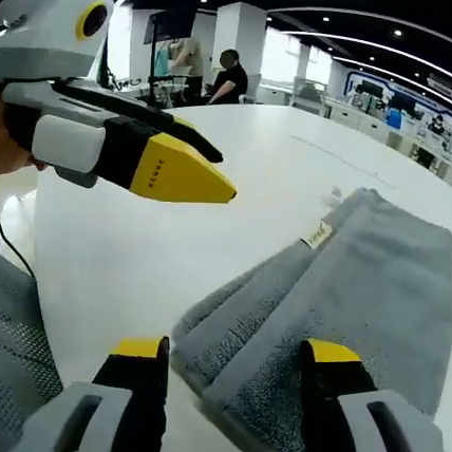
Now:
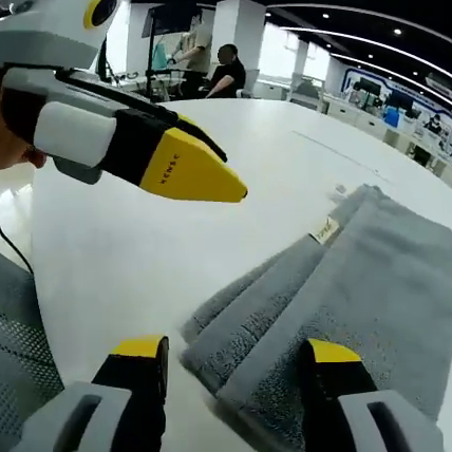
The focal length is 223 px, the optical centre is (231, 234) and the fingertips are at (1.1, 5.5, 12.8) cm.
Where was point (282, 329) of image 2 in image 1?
[269, 332]
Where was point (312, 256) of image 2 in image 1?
[301, 260]
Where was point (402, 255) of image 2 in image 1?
[395, 258]
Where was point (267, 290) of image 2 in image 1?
[255, 295]
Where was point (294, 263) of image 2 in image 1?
[283, 268]
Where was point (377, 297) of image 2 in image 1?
[368, 301]
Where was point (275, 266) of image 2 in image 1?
[263, 271]
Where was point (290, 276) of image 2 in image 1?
[279, 280]
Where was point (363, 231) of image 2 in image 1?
[355, 236]
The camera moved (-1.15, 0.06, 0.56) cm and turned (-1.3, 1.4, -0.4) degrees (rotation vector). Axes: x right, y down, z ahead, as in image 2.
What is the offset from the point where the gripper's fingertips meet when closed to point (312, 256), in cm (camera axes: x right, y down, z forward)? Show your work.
Match in image 1: (301, 260)
Lens distortion: small
With the camera's turn undone = (301, 260) rotated by (1.3, -1.4, 0.4) degrees = (295, 255)
Disparity in x = 295 - 312 = -17 px
Pixels from centre = 295 - 231 = 64 px
Depth = (focal length * move right - pixels from centre * move ahead) / disparity = (223 * (-1.15) - 64 * 0.56) / (-17) = (-256.45 - 35.84) / (-17) = -292.29 / (-17) = 17.2 cm
Right of the camera ≈ 6.5 cm
Down from the camera ≈ 1.7 cm
Offset = (right, down, depth) - fingertips = (6.5, 1.7, 17.2) - (1.1, 5.5, 12.8) = (5.4, -3.8, 4.4) cm
Would the fingertips close on that exact spot? no
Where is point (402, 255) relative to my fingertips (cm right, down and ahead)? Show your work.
Match in image 1: (395, 258)
Lens distortion: too large to triangulate
Depth by eye ≈ 18.6 cm
Right of the camera ≈ 18.3 cm
Down from the camera ≈ 2.1 cm
Offset = (right, down, depth) - fingertips = (18.3, 2.1, 18.6) - (1.1, 5.5, 12.8) = (17.2, -3.4, 5.8) cm
Would the fingertips close on that exact spot? no
